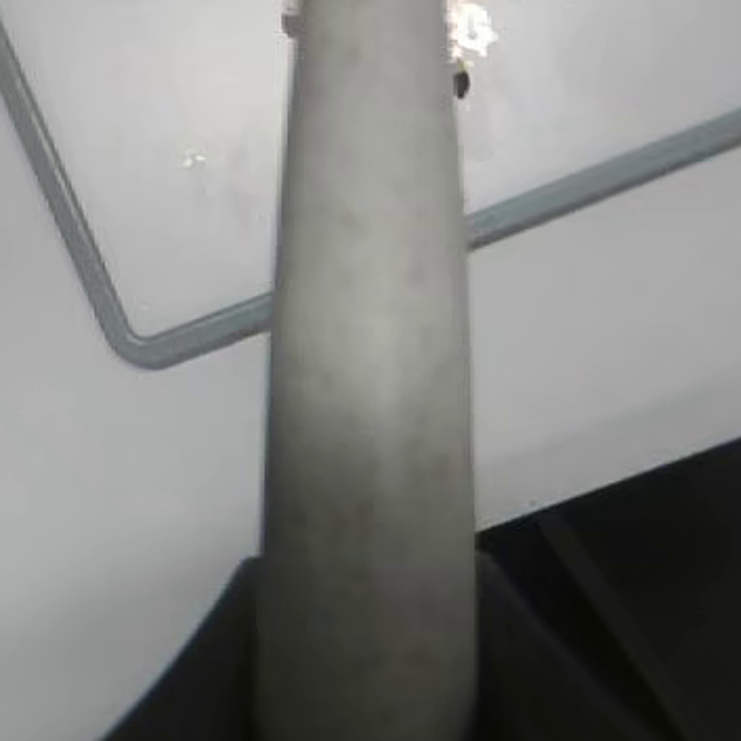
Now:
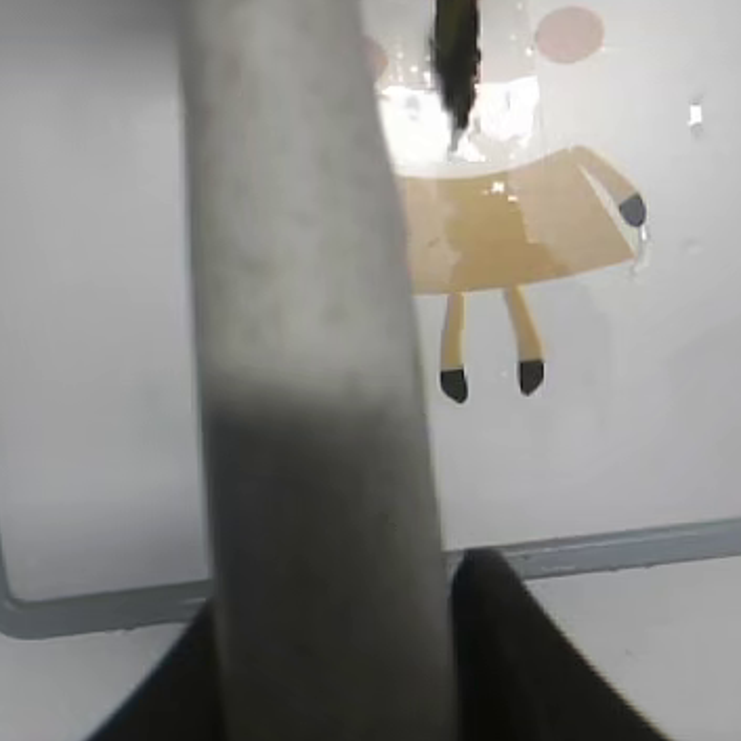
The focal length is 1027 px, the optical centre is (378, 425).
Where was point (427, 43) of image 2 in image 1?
out of view
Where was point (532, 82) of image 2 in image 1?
out of view
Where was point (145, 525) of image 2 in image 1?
[217, 260]
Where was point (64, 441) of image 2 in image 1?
[144, 213]
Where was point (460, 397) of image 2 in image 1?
hidden
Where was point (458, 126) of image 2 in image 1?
out of view
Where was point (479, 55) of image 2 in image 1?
out of view
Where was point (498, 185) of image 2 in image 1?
out of view
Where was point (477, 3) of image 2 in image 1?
out of view
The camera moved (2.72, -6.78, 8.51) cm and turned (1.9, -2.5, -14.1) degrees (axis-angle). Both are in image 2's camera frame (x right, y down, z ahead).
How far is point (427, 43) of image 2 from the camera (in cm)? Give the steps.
In image 1: out of view, so can't triangulate
Estimated depth ~ 20.5 cm
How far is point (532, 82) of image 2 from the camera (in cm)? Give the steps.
In image 1: out of view, so can't triangulate
Estimated depth ~ 20.6 cm
